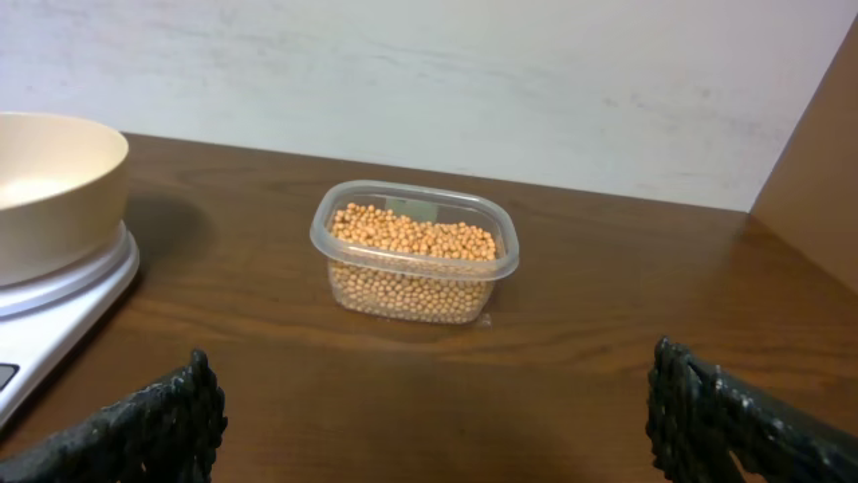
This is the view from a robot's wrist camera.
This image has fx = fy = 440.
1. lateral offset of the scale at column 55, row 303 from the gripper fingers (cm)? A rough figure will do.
left by 24 centimeters
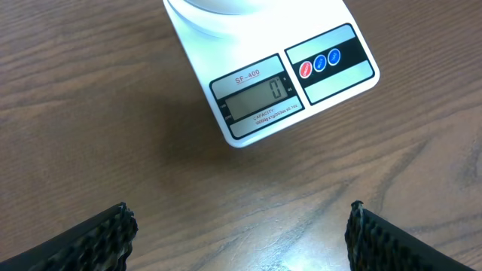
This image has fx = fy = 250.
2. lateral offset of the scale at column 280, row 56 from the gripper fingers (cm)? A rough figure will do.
right by 3 centimeters
